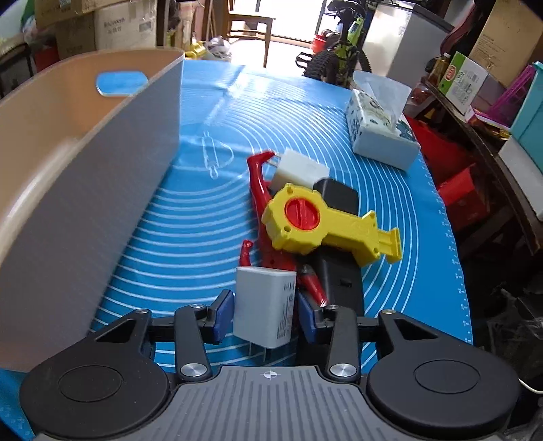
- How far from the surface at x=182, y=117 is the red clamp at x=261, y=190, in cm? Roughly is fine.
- 21 centimetres.
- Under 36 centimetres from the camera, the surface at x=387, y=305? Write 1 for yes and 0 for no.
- 1
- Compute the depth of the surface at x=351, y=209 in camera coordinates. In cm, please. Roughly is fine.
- 22 centimetres.
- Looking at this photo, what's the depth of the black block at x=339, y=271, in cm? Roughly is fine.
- 18 centimetres.
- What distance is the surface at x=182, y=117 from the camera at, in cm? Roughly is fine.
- 31 centimetres.
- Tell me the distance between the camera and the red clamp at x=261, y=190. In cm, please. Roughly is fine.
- 21 centimetres.
